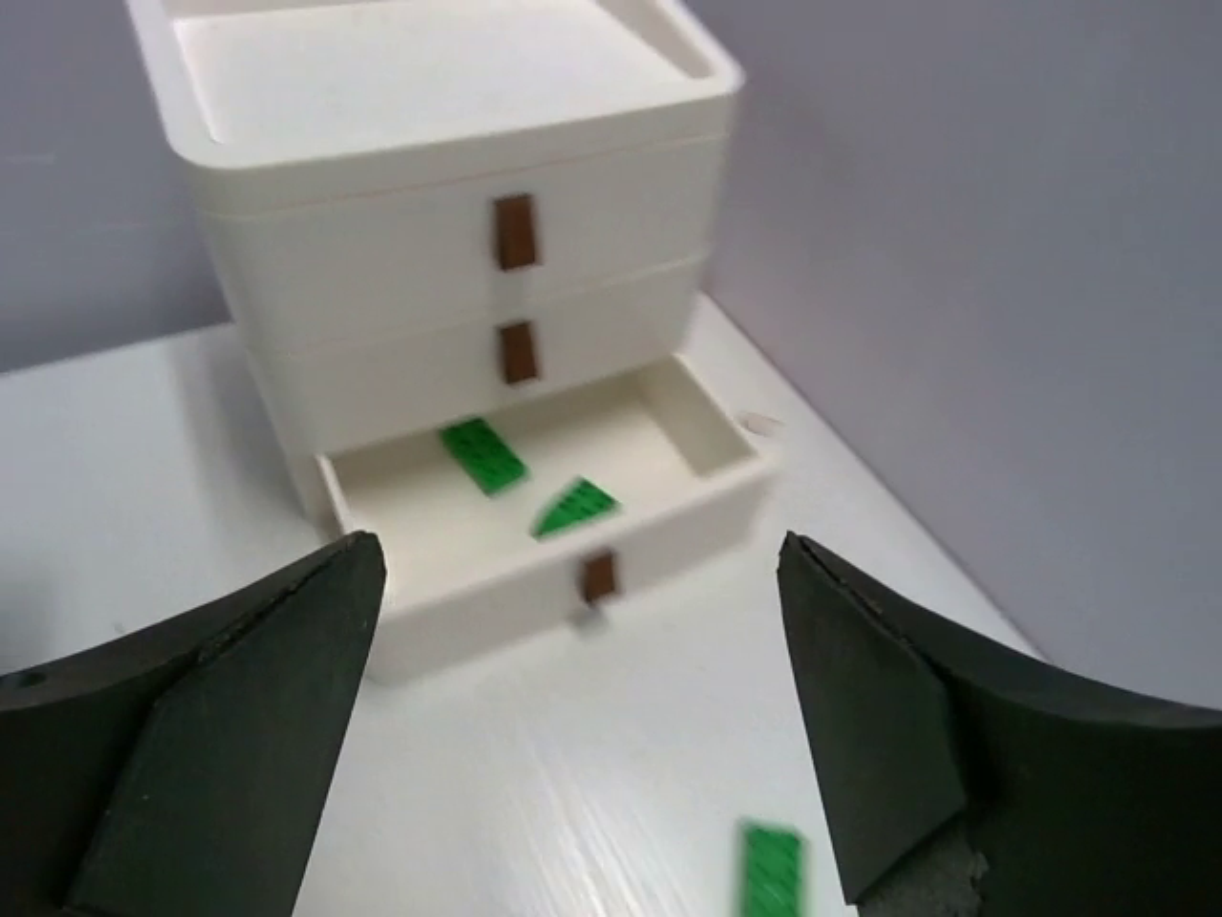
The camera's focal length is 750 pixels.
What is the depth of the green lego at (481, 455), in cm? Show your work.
Actual size ≈ 3.2 cm
Edge pixels: (466, 469), (502, 438)
Size in the image = √((502 − 466)² + (469 − 438)²) = 48 px
Depth = focal length × actual size ÷ size in the image = 750 × 3.2 ÷ 48 = 50.0 cm
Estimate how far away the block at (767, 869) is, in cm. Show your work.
Actual size ≈ 3.0 cm
Edge pixels: (741, 869), (802, 869)
Size in the image = 802 − 741 = 61 px
Depth = focal length × actual size ÷ size in the image = 750 × 3.0 ÷ 61 = 36.9 cm
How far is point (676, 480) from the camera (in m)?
0.515
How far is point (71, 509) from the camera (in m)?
0.468
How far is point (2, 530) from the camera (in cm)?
45.4
